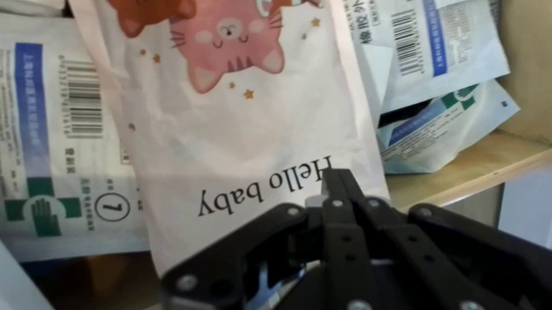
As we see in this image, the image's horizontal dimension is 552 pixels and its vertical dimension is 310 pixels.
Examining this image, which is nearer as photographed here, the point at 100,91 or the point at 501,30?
the point at 100,91

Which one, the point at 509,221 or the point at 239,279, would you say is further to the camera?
the point at 509,221

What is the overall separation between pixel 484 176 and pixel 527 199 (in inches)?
60.36

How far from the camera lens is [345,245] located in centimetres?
9.4

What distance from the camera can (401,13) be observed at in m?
0.207

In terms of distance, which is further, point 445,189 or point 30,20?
point 445,189

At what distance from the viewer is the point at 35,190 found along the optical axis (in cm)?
17.1

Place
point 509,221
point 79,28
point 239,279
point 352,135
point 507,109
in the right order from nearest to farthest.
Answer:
point 239,279
point 79,28
point 352,135
point 507,109
point 509,221

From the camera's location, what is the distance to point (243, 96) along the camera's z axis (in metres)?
0.171

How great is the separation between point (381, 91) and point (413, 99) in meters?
0.031

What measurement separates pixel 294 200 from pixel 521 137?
24.8cm

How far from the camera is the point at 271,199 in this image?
0.599 ft

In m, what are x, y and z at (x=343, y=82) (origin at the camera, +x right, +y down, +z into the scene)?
(0.038, -0.043, 0.186)

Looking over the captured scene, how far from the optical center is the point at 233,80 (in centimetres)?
16.8

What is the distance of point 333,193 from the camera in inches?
5.47

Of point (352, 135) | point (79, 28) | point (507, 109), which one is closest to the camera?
point (79, 28)

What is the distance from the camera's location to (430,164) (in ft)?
0.923

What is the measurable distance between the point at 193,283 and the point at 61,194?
0.133 meters

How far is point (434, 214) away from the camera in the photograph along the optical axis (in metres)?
0.117

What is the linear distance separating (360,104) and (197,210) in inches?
4.48

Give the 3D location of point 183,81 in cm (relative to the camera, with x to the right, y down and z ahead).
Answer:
(-4.9, -3.9, 16.3)

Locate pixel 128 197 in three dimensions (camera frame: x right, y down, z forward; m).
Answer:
(-0.087, 0.025, 0.185)

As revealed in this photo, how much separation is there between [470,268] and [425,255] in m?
0.030
